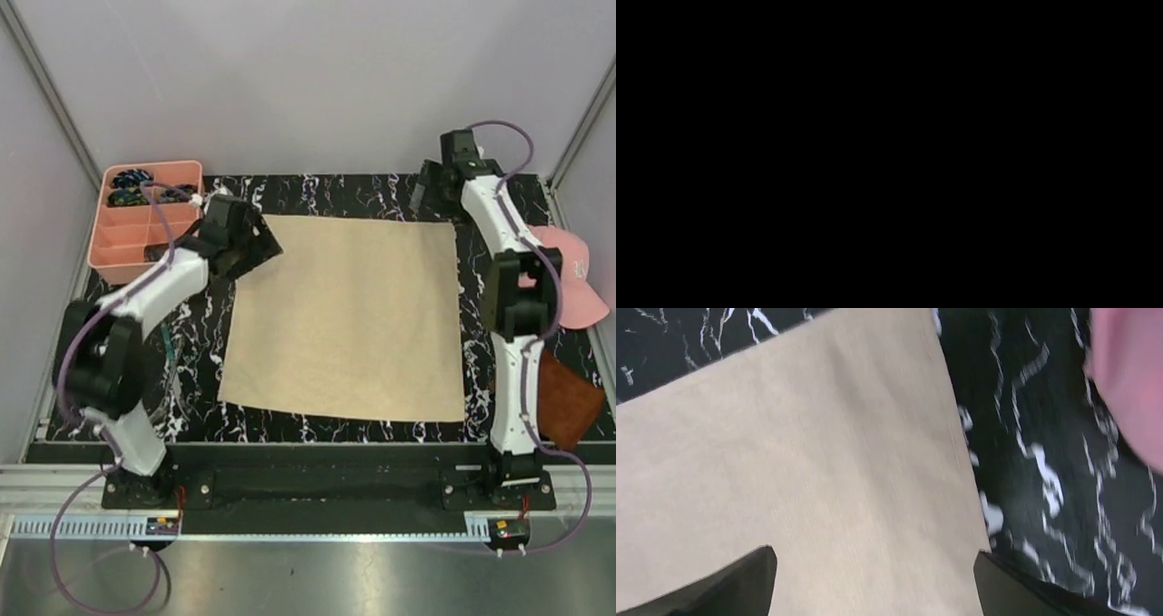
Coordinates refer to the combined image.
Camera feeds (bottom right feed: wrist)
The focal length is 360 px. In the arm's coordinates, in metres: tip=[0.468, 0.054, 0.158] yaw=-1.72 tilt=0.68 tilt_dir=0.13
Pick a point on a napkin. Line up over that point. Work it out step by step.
Napkin: at (810, 472)
Where the gripper would land: (913, 499)
Gap right in the image ≈ -0.085 m
Gap up in the image ≈ 0.020 m
Image right, in the arm's axes = (cos(yaw), sin(yaw)) = (cos(-1.72), sin(-1.72)) = (-0.149, -0.989)
Image up, in the arm's axes = (-sin(yaw), cos(yaw)) = (0.989, -0.149)
Move = gap right × image right + gap up × image up = -0.085 × (-0.149, -0.989) + 0.020 × (0.989, -0.149) = (0.032, 0.081) m
Target = tip + move = (0.468, 0.054) + (0.032, 0.081) = (0.500, 0.135) m
Distance to move = √(0.032² + 0.081²) = 0.087 m
Lined up already (within 0.02 m)? 0.087 ≥ 0.02, so no
